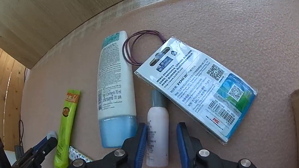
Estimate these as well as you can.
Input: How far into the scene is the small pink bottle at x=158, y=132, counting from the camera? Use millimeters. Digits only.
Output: 114
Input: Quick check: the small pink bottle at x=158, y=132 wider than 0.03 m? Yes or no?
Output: No.
